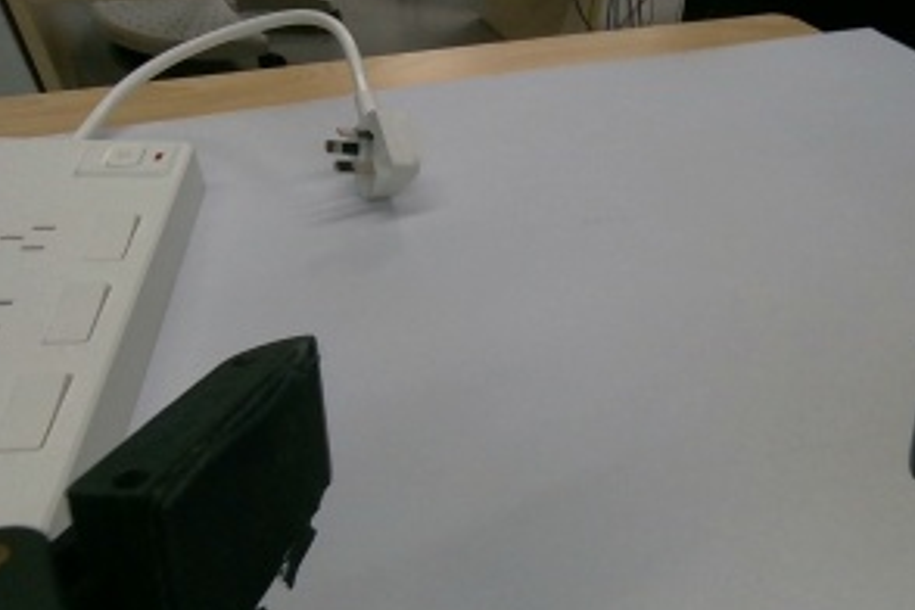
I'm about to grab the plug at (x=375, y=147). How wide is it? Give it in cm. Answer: Measured across, the plug at (x=375, y=147) comes to 4 cm.
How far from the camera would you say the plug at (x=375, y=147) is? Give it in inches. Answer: The depth of the plug at (x=375, y=147) is 13 in.
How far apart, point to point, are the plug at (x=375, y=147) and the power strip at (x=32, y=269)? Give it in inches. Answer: A straight line from the plug at (x=375, y=147) to the power strip at (x=32, y=269) would be 6 in long.
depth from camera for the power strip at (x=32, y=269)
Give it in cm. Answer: The estimated depth of the power strip at (x=32, y=269) from the camera is 25 cm.
